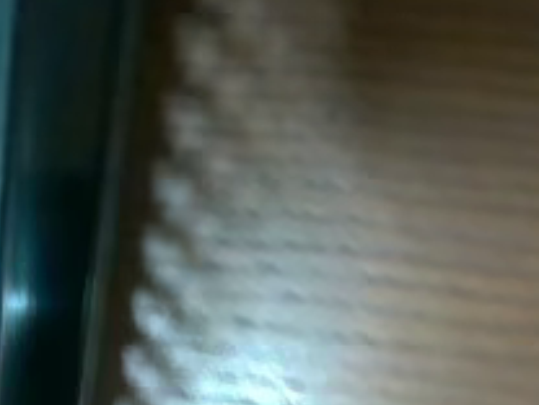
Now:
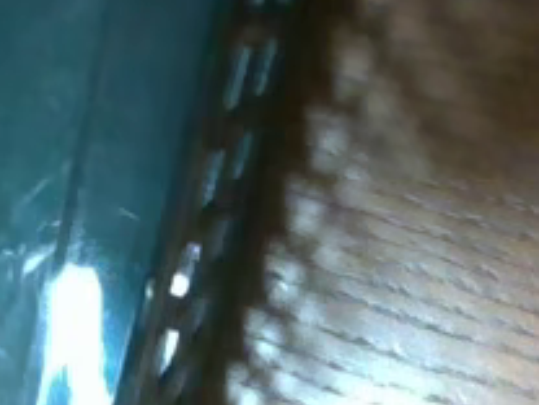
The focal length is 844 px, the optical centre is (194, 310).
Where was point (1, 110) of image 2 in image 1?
out of view
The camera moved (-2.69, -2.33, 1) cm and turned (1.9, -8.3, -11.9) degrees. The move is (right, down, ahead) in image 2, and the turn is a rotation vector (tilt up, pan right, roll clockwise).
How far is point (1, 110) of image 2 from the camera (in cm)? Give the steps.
Match in image 1: out of view, so can't triangulate
Depth ≈ 15.2 cm
